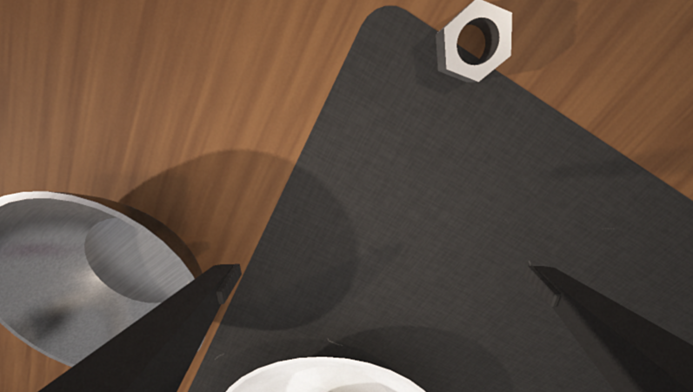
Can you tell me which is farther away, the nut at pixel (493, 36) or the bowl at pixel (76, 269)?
I think the bowl.
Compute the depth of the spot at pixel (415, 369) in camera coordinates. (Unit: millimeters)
Its depth is about 199 millimeters.
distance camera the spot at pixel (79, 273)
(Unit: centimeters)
The spot at pixel (79, 273) sits about 17.1 centimeters away.
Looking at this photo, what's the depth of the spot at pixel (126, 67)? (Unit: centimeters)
Approximately 13.2 centimeters.
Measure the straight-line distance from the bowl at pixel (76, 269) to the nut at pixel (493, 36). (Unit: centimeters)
Around 25.8 centimeters.
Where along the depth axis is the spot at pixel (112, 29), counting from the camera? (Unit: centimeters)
12.7 centimeters.
